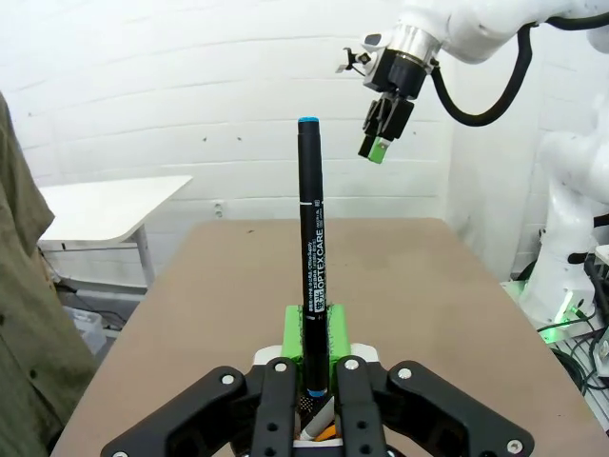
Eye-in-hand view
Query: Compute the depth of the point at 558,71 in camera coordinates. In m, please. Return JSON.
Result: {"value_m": 1.47}
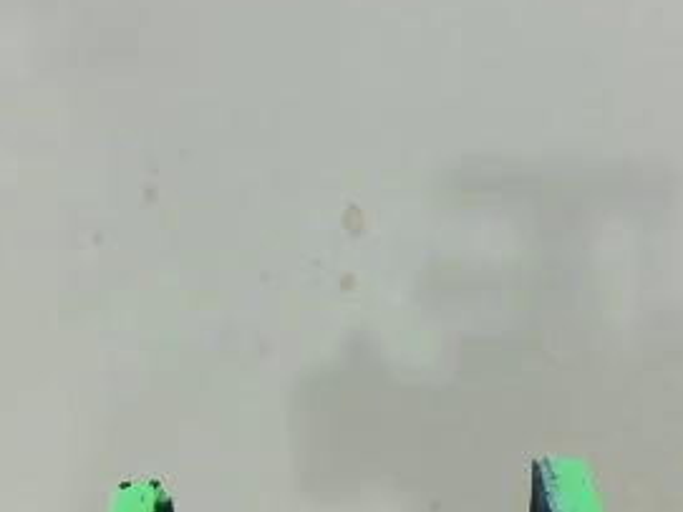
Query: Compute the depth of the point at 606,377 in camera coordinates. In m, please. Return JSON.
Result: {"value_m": 0.32}
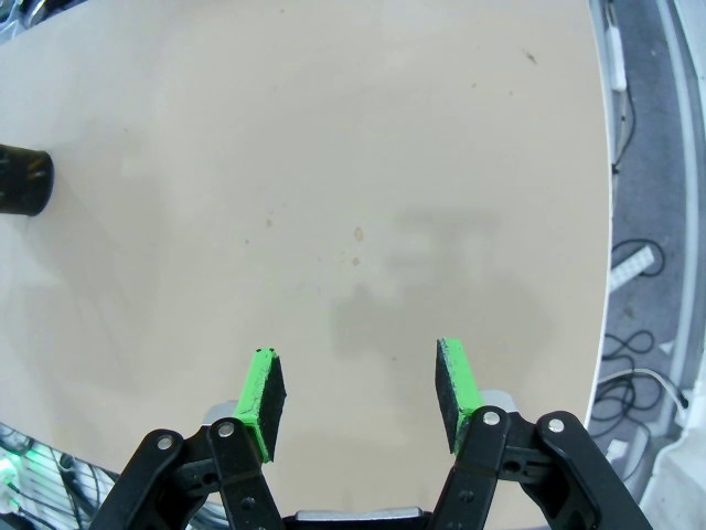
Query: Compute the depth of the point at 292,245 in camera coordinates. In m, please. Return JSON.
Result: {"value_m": 0.34}
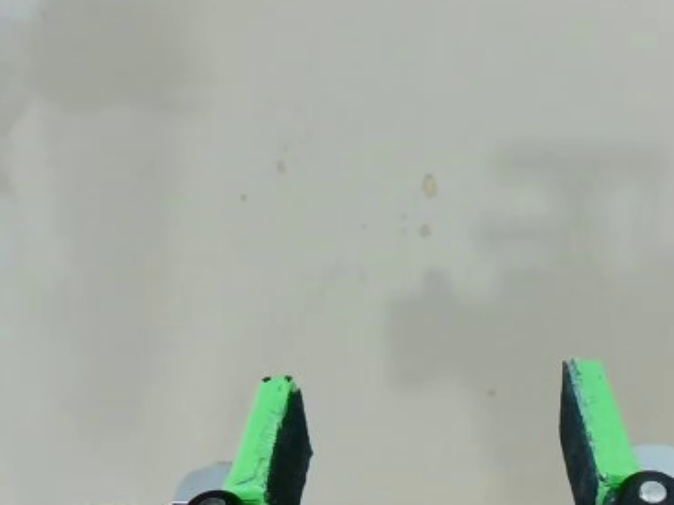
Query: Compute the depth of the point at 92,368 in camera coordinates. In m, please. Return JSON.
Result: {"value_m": 0.38}
